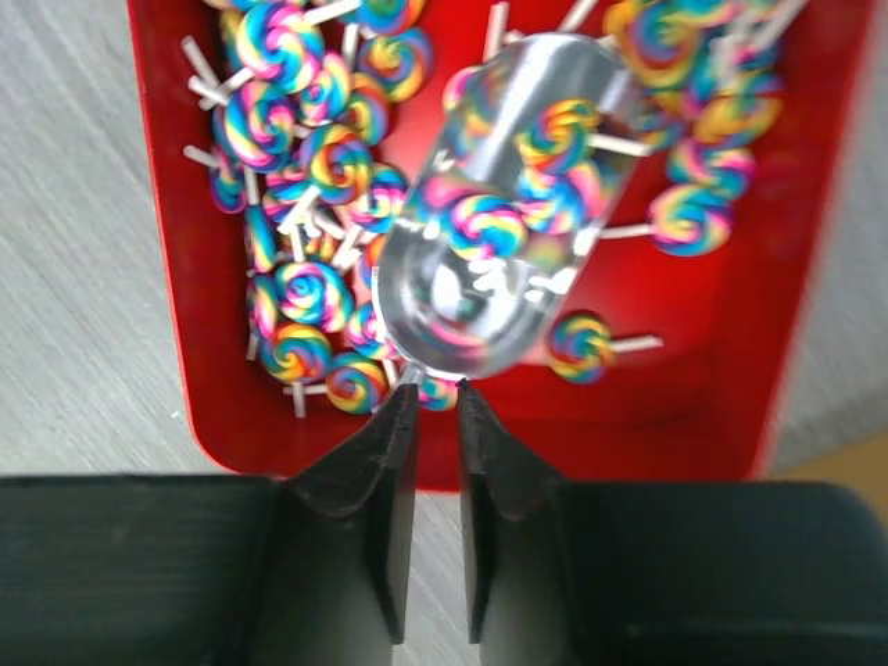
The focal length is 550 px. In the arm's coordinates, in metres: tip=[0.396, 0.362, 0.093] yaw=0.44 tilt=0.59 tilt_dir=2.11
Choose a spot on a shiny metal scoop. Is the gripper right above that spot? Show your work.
Shiny metal scoop: at (461, 318)
Where the gripper would land: (442, 363)
Gap right in the picture: about 0.005 m
Gap up in the picture: about 0.013 m
Picture right, in the arm's axes = (cos(yaw), sin(yaw)) = (cos(0.44), sin(0.44)) = (0.905, 0.426)
Picture up, in the arm's axes = (-sin(yaw), cos(yaw)) = (-0.426, 0.905)
Move = gap right * picture right + gap up * picture up = 0.005 * (0.905, 0.426) + 0.013 * (-0.426, 0.905) = (-0.001, 0.014) m
Goal = tip + move = (0.396, 0.362) + (-0.001, 0.014) = (0.395, 0.376) m
Length of the move = sqrt((-0.001)^2 + 0.014^2) = 0.014 m
Lined up (within 0.02 m)? 0.014 < 0.02, so yes
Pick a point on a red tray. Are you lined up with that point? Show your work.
Red tray: at (683, 410)
Where the gripper would land: (442, 363)
Gap right in the picture: about 0.096 m
Gap up in the picture: about -0.032 m
Picture right, in the arm's axes = (cos(yaw), sin(yaw)) = (cos(0.44), sin(0.44)) = (0.905, 0.426)
Picture up, in the arm's axes = (-sin(yaw), cos(yaw)) = (-0.426, 0.905)
Move = gap right * picture right + gap up * picture up = 0.096 * (0.905, 0.426) + (-0.032) * (-0.426, 0.905) = (0.101, 0.012) m
Goal = tip + move = (0.396, 0.362) + (0.101, 0.012) = (0.497, 0.374) m
Length of the move = sqrt(0.101^2 + 0.012^2) = 0.102 m
Lined up (within 0.02 m)? 0.102 >= 0.02, so no
